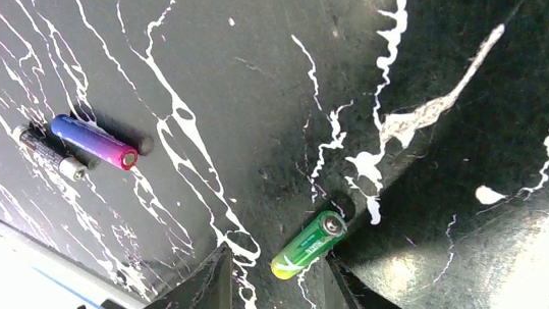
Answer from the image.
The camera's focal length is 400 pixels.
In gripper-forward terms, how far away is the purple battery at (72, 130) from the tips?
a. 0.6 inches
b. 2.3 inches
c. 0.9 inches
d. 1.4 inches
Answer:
b
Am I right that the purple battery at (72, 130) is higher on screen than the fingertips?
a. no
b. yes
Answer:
b
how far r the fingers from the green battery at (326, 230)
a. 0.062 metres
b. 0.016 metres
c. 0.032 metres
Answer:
c
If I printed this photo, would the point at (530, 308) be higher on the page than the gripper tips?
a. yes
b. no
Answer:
b
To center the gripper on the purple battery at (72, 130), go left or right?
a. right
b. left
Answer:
b
